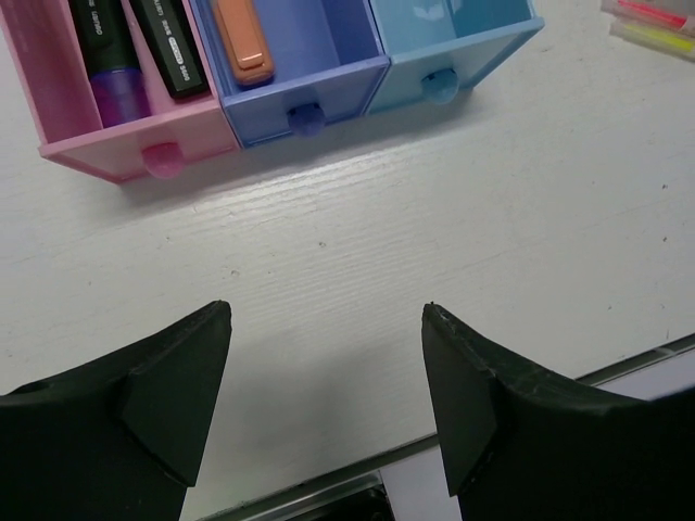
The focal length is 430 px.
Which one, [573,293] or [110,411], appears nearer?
[110,411]

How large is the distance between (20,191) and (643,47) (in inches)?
15.37

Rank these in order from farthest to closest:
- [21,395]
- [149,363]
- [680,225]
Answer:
[680,225] → [149,363] → [21,395]

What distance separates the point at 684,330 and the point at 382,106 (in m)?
0.250

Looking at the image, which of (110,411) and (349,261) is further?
(349,261)

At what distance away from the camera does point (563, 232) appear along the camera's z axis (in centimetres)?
27.1

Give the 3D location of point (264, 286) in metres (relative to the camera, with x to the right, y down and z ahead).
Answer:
(-0.044, 0.013, 0.250)

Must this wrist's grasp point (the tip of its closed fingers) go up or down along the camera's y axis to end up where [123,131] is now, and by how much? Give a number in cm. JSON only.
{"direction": "up", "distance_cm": 7.0}

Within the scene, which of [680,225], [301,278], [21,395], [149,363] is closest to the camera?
[21,395]

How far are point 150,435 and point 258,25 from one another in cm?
21.9

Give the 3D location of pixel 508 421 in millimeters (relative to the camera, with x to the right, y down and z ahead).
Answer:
(29, 27, 73)

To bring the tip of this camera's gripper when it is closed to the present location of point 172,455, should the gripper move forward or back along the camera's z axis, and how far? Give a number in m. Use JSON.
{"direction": "back", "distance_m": 0.049}

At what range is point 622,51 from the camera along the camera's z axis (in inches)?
10.75

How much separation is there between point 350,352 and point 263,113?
0.469ft

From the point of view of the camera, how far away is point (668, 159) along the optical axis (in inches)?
10.96

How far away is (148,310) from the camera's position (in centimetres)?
24.3

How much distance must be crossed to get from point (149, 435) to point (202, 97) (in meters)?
0.203

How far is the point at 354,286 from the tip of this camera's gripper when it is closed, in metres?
0.108

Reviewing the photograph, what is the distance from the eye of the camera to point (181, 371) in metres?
0.106

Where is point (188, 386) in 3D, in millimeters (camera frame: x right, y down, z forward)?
(-39, 32, 111)

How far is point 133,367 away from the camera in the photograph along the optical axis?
88 mm

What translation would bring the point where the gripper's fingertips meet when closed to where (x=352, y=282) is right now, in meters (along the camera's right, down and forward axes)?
(0.013, -0.006, 0.107)

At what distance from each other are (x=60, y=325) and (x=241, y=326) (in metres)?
0.101

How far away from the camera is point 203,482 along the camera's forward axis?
24.9 cm

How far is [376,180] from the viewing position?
10.09 inches

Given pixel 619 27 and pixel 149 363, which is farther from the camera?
pixel 619 27

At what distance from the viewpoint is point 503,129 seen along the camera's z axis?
265 millimetres
